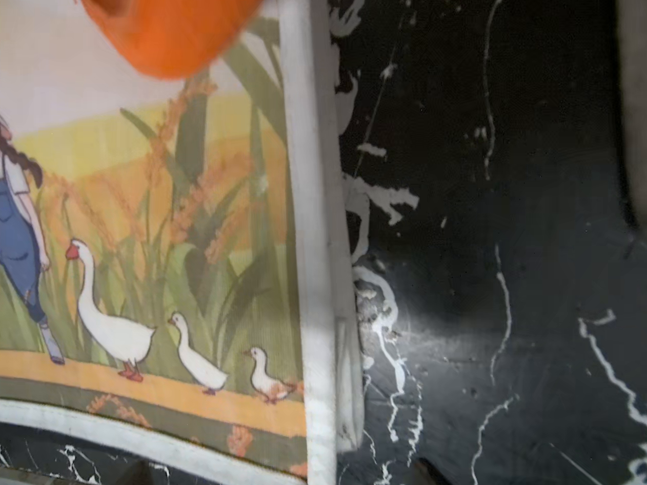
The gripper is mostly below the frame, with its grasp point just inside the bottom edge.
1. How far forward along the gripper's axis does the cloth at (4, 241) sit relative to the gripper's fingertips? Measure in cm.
9.7
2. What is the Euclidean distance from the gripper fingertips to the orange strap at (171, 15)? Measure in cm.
13.3
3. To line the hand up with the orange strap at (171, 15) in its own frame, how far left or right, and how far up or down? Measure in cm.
3.6 left; 10.9 up
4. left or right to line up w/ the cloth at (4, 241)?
left
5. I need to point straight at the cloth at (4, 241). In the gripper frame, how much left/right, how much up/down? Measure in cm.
14.0 left; 2.7 up
